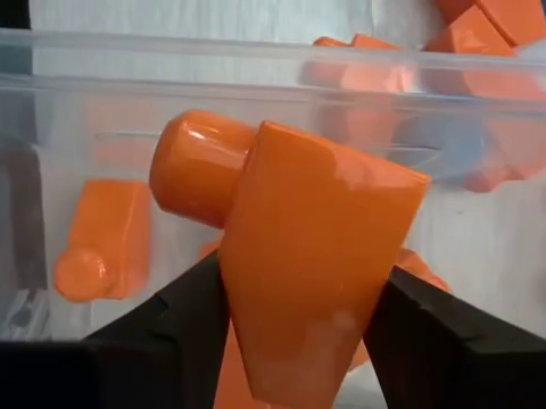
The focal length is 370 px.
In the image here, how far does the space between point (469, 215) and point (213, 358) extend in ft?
0.70

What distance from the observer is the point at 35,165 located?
0.22m

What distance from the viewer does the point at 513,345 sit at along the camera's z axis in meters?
0.06

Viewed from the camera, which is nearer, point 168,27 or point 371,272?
point 371,272

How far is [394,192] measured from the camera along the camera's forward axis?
80 millimetres

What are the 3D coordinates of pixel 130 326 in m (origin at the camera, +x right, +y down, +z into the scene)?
(-0.023, 0.020, 0.060)

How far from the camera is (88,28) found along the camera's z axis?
222 mm

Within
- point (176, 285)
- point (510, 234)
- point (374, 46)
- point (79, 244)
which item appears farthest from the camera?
point (510, 234)

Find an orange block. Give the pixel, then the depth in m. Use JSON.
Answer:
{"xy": [313, 239], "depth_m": 0.083}

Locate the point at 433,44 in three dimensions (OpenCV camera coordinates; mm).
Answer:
(97, -96, 224)

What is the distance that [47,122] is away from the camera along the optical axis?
22.3 centimetres

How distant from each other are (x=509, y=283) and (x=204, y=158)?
0.773 ft

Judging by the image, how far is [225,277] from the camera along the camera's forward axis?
86 mm

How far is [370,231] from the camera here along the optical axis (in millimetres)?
82

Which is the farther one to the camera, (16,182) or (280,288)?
(16,182)

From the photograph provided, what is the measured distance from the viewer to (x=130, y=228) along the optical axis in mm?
191

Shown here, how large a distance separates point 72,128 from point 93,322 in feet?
0.40

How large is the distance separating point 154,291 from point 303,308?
162mm
